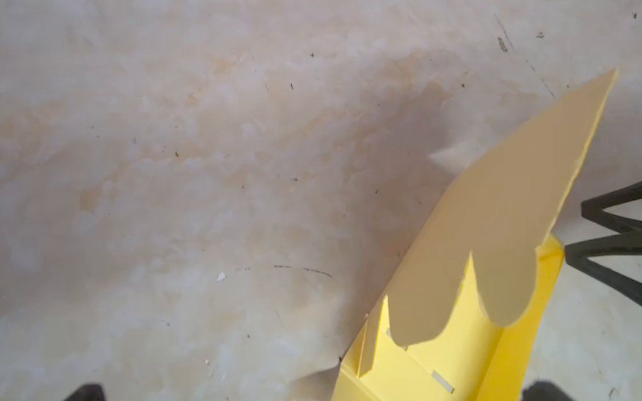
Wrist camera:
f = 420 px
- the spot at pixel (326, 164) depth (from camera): 0.39 m
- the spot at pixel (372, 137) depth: 0.41 m
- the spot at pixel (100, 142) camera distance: 0.33 m
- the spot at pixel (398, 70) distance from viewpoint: 0.46 m
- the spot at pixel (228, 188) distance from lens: 0.35 m
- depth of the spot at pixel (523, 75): 0.52 m
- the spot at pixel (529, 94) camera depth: 0.51 m
